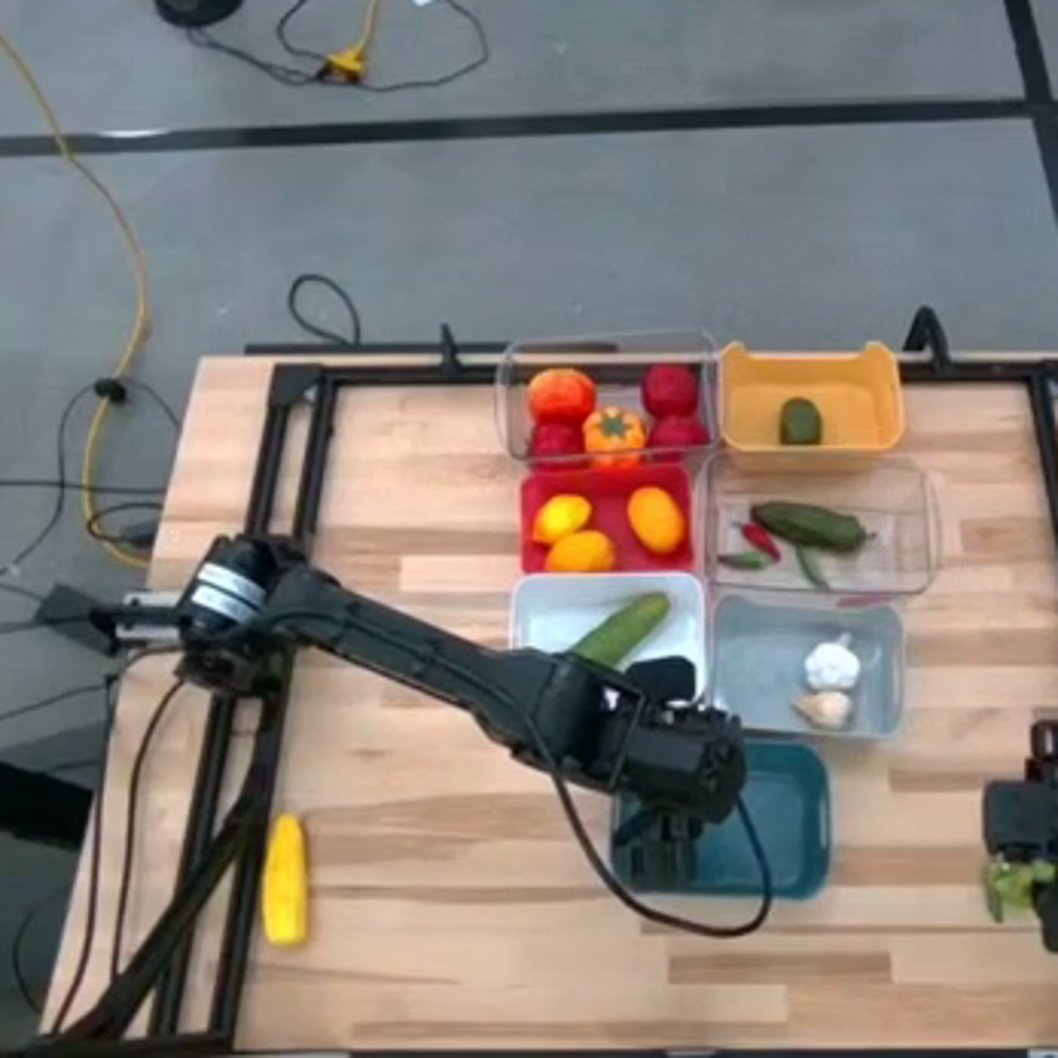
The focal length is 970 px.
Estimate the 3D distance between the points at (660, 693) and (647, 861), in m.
0.133
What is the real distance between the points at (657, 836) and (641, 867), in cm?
2.6
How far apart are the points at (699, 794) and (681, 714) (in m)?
0.176
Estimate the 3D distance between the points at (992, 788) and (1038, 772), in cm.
8.0
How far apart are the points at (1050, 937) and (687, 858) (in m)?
0.275
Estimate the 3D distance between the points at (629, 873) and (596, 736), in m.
0.137
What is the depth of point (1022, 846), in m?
0.739
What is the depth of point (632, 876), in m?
0.760
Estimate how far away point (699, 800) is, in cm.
65.3
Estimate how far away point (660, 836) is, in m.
0.771
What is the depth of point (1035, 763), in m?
0.809
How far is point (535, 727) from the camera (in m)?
0.639
